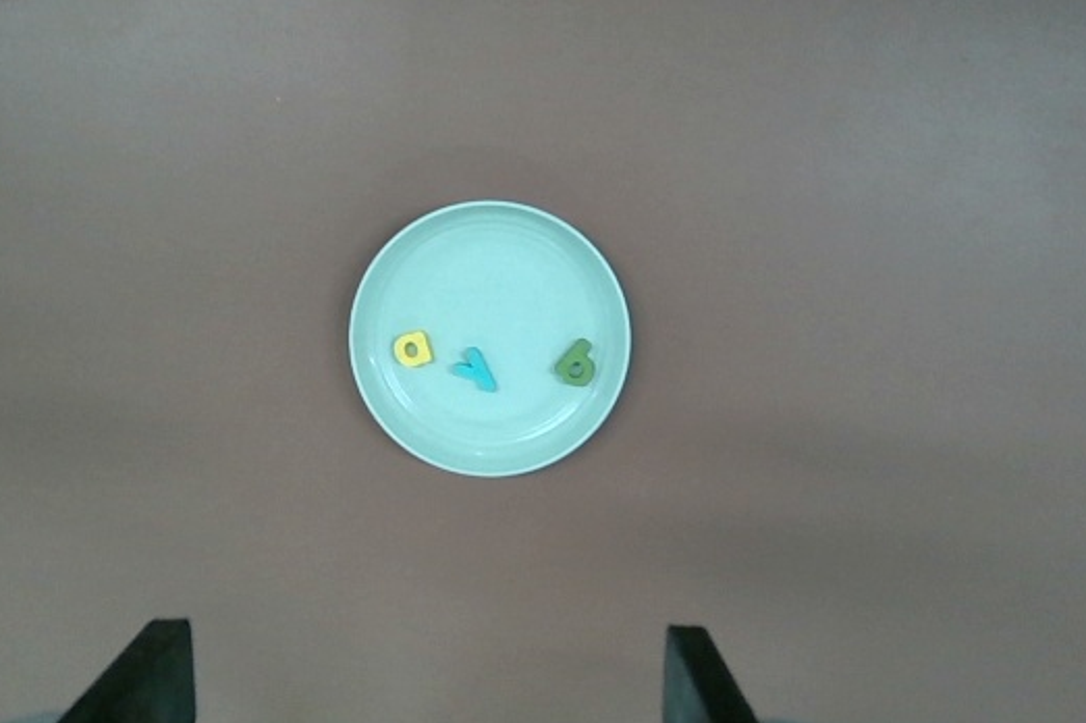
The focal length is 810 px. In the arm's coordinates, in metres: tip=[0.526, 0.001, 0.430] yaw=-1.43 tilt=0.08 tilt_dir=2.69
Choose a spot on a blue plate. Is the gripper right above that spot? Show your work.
Blue plate: pixel (491, 325)
Spot straight below the gripper: (493, 327)
Offset right in the picture ~ -0.001 m
Offset up in the picture ~ 0.001 m
Picture right, in the arm's axes = (cos(yaw), sin(yaw)) = (cos(-1.43), sin(-1.43)) = (0.140, -0.990)
Picture up, in the arm's axes = (-sin(yaw), cos(yaw)) = (0.990, 0.140)
Move = offset right * picture right + offset up * picture up = -0.001 * (0.140, -0.990) + 0.001 * (0.990, 0.140) = (0.001, 0.001) m
Goal = tip + move = (0.526, 0.001) + (0.001, 0.001) = (0.527, 0.002) m
Length of the move = sqrt(0.001**2 + 0.001**2) = 0.001 m
Lined up (within 0.02 m)? 0.001 < 0.02, so yes
